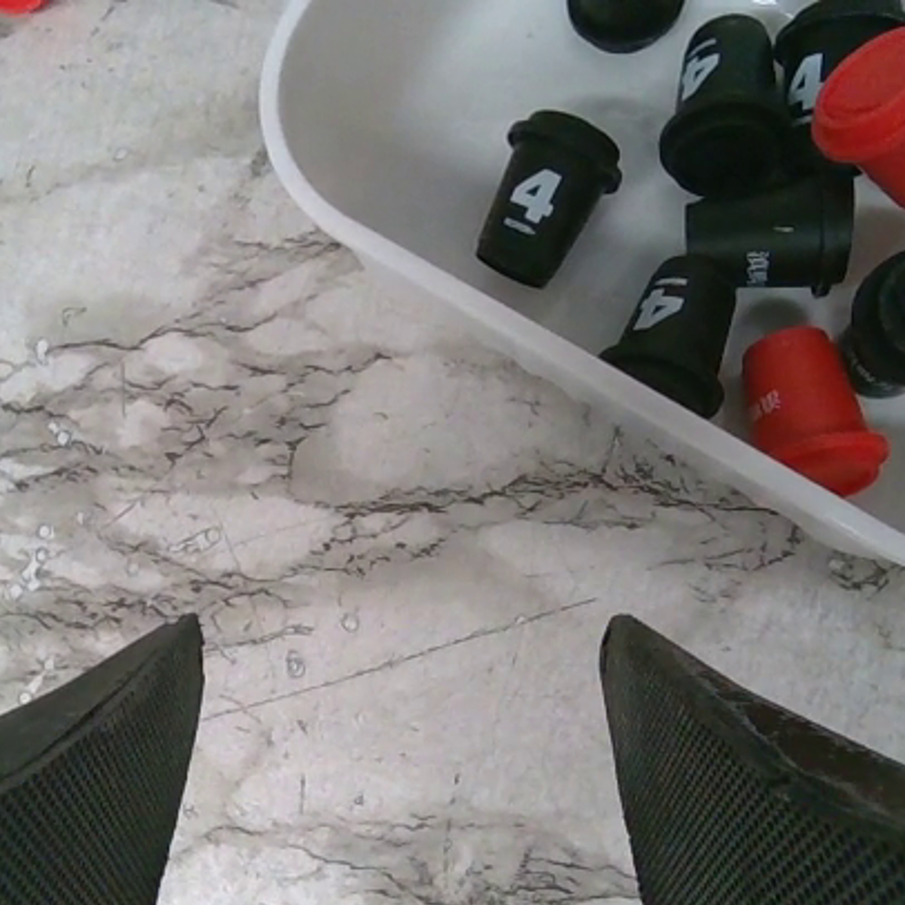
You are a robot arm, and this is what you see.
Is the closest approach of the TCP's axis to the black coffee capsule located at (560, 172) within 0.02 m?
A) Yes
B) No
B
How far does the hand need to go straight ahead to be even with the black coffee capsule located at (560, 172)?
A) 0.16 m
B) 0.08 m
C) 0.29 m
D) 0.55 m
A
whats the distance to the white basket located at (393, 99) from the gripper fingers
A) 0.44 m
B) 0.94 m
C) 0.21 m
C
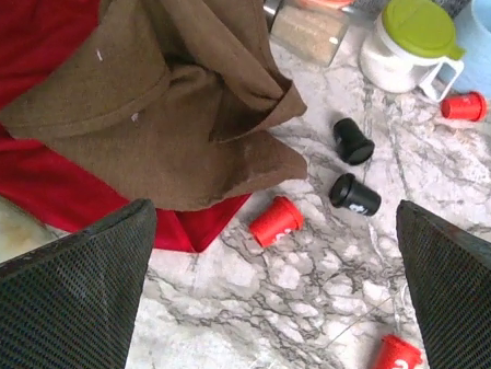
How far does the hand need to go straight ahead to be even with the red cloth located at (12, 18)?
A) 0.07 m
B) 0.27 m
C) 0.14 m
B
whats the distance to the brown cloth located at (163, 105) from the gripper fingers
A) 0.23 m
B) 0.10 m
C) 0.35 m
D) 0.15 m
A
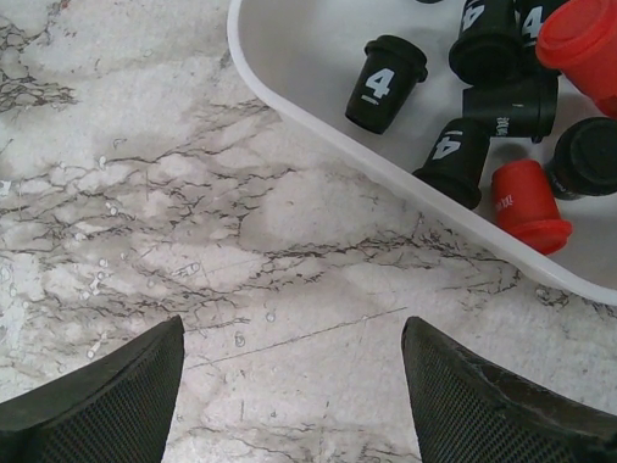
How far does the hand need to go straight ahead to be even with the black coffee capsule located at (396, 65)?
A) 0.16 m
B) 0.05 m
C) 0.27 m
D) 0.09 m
A
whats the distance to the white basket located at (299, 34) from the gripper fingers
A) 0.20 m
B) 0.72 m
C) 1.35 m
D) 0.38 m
A
